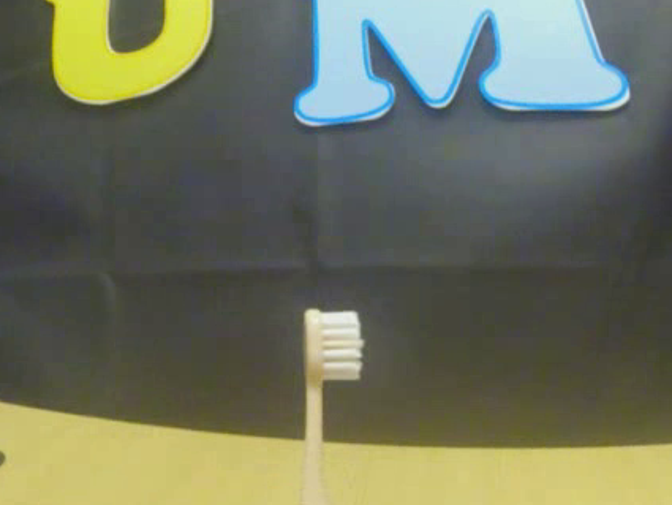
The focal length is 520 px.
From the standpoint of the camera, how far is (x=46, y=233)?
683mm

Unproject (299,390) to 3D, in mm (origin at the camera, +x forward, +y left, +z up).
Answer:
(565, 40, -173)

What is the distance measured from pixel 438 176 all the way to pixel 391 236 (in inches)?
3.28

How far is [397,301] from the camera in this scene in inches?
20.54

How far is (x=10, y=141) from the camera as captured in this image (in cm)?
69.0

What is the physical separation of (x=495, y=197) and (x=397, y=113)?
13.6cm

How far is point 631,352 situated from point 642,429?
0.100 meters

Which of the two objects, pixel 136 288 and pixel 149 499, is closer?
pixel 149 499

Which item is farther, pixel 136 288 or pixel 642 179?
pixel 136 288

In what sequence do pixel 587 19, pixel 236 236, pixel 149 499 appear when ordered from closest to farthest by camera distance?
pixel 149 499 < pixel 587 19 < pixel 236 236

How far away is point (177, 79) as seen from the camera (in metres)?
0.601

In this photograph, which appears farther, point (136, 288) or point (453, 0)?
point (136, 288)

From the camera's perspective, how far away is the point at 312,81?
548mm

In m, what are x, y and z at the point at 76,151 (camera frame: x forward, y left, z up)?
(0.653, 0.348, 0.179)

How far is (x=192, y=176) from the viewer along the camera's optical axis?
59.9cm

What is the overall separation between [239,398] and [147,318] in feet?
0.553

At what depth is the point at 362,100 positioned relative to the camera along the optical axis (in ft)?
1.740

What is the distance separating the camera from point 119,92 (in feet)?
2.060

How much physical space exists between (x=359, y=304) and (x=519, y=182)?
21.3 cm

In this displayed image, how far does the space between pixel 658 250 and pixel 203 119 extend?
0.513m

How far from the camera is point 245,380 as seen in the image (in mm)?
589

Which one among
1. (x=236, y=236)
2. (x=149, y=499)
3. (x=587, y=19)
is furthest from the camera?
(x=236, y=236)

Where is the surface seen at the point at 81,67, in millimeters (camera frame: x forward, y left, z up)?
(641, 344, 322)
